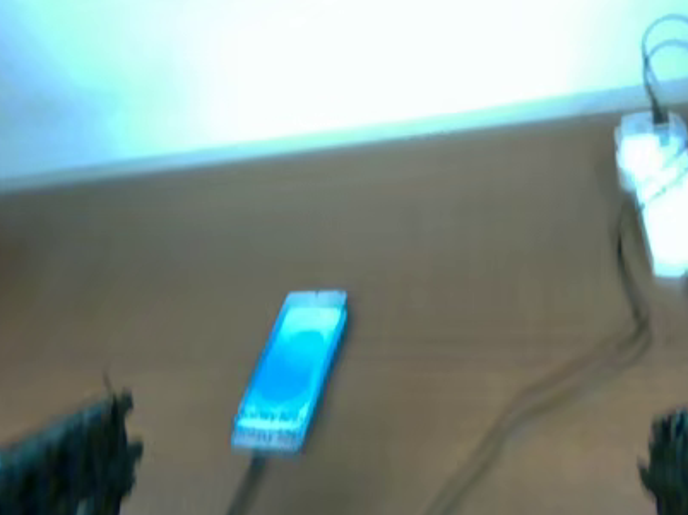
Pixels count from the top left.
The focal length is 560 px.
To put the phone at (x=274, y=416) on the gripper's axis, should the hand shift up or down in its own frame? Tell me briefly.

You'd move down.

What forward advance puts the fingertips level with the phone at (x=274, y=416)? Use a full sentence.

Counting only the direction the gripper points, the phone at (x=274, y=416) is ahead of the jaw tips by 0.309m.

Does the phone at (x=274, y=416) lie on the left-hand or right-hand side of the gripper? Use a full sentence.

With respect to the fingers, the phone at (x=274, y=416) is located on the left.

